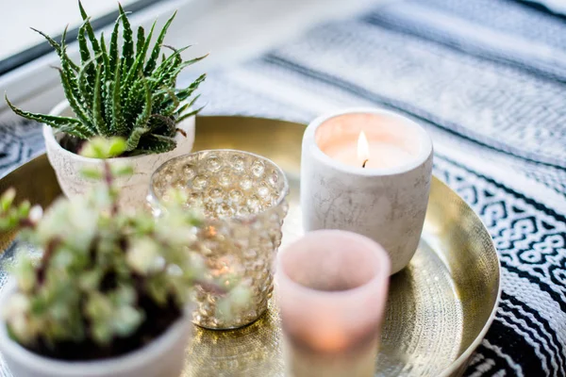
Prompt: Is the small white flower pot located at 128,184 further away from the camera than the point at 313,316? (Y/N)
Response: Y

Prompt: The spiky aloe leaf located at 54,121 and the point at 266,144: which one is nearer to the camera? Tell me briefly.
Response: That would be the spiky aloe leaf located at 54,121.

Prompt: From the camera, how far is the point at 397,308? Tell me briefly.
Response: It's 58.0 centimetres away.

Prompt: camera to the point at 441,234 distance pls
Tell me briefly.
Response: Somewhere near 63.9 centimetres.

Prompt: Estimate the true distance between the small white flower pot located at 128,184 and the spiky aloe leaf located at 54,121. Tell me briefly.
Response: 5.9 centimetres

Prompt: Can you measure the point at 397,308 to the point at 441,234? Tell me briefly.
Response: Looks like 7.8 centimetres.

